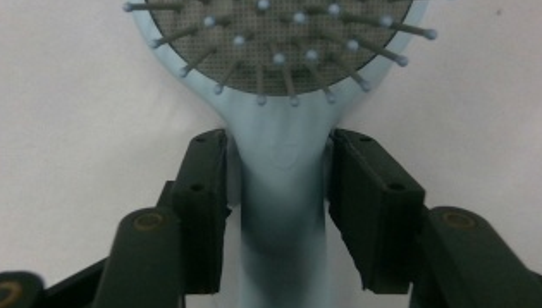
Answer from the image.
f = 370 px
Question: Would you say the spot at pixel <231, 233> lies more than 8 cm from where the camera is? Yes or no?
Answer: yes

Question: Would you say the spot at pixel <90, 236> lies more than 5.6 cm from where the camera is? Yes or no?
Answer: yes

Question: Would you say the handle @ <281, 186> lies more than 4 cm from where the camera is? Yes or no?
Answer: yes

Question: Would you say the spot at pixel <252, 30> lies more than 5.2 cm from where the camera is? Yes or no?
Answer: yes

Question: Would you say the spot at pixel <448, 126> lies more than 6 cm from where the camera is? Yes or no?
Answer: yes

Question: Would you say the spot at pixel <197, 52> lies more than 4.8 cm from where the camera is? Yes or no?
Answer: yes

